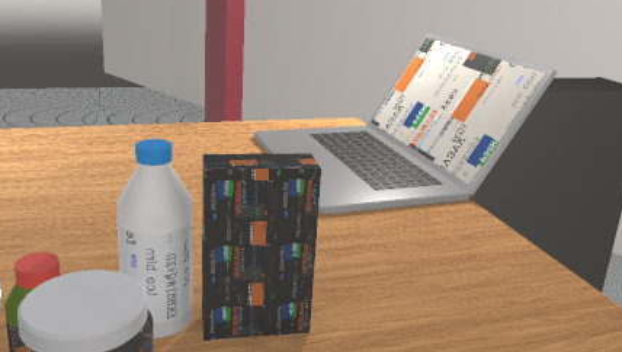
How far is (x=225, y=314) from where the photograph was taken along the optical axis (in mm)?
525

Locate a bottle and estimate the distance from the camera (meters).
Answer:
[159,236], 0.495 meters

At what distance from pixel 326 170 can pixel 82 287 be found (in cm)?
57.0

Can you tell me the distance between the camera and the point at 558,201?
1755 millimetres

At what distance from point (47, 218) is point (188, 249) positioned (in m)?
0.296

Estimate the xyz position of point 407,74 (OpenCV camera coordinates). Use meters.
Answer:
(0.179, -0.189, 1.115)

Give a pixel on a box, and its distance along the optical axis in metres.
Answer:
[257,243], 0.506 metres

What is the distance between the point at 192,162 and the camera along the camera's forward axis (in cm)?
94.0

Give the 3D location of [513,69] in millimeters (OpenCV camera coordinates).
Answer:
(303, -160, 897)

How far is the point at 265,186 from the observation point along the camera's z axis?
489mm

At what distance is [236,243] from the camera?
50.2 cm

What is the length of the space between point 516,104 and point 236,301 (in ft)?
1.761

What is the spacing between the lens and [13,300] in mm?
433

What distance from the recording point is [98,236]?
2.277 ft

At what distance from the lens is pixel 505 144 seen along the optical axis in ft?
2.790
